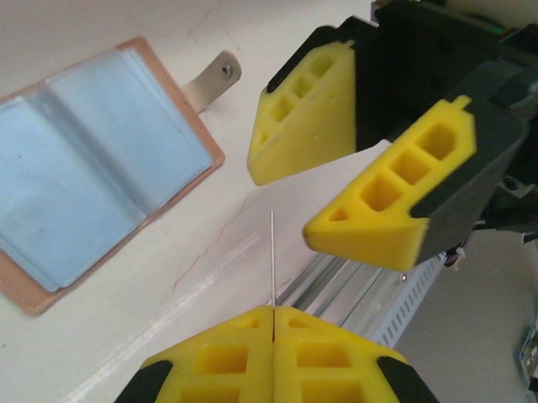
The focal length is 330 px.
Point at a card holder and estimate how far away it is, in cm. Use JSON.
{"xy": [105, 140], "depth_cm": 20.2}
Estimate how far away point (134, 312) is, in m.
0.21
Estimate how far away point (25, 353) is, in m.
0.18
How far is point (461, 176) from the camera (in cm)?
9.1
